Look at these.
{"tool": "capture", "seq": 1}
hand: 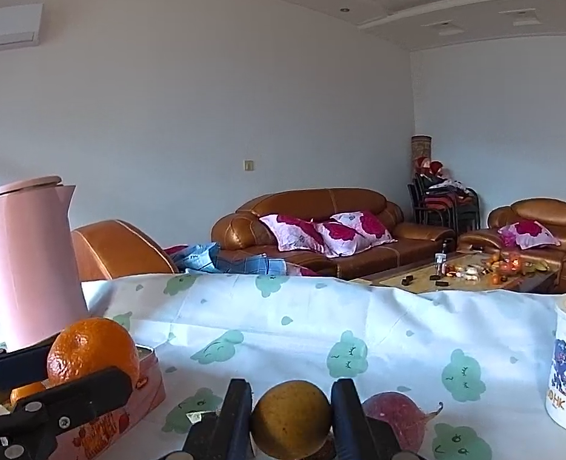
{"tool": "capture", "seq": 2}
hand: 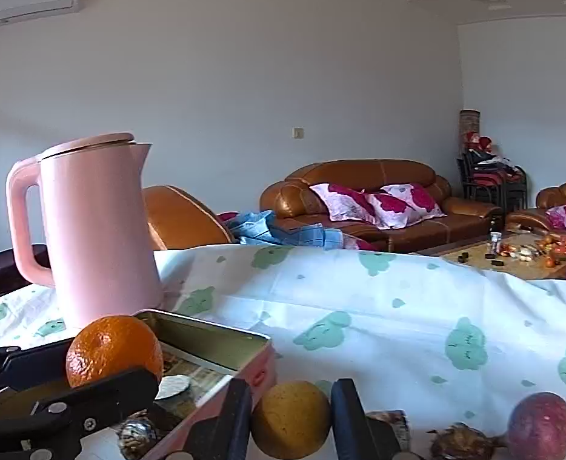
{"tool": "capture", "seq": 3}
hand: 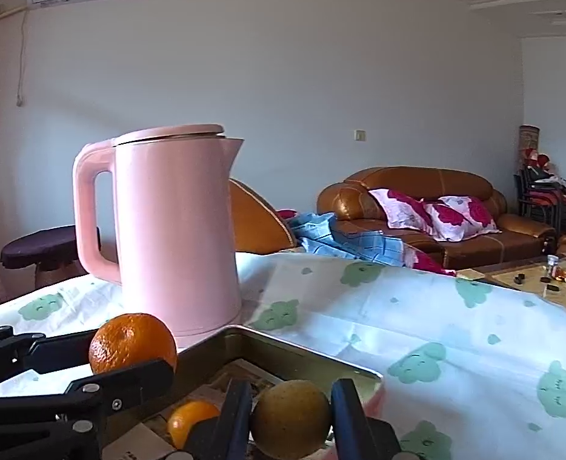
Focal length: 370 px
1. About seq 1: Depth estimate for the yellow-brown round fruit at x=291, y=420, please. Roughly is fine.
0.1 metres
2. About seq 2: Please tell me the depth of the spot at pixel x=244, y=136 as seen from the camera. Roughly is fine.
2.8 metres
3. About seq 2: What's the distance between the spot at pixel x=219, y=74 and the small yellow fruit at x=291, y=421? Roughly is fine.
2.9 metres
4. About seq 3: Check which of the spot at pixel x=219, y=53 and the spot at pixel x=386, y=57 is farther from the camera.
the spot at pixel x=386, y=57
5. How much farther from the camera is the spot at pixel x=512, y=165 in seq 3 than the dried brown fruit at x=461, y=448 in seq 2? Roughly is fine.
3.6 metres
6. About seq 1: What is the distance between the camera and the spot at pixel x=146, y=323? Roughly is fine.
0.5 metres
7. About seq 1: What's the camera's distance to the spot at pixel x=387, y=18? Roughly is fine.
3.6 metres
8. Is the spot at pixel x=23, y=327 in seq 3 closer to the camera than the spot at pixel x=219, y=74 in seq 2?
yes
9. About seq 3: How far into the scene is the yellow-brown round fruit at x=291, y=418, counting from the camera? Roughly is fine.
0.1 metres
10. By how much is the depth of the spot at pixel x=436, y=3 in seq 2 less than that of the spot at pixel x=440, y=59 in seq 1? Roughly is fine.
0.7 metres
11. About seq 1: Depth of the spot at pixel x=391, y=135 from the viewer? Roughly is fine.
4.2 metres
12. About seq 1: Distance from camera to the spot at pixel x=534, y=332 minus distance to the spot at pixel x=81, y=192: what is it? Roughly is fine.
-2.0 metres
